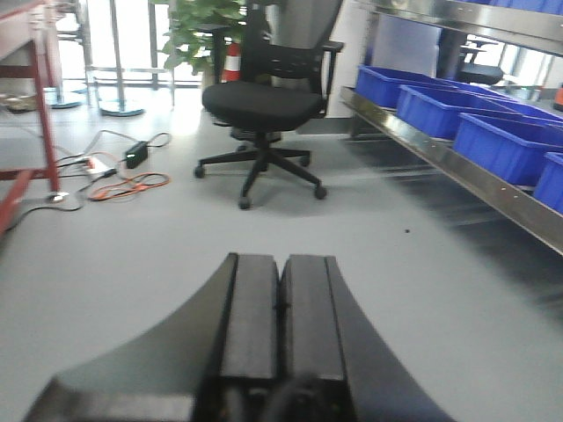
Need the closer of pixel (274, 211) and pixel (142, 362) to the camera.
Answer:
pixel (142, 362)
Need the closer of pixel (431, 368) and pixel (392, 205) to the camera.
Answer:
pixel (431, 368)
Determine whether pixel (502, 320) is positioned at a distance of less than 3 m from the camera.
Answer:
yes
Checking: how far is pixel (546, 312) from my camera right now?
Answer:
1.51 m
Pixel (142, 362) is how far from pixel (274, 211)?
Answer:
1.85 m
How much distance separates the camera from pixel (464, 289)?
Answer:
1.54 m
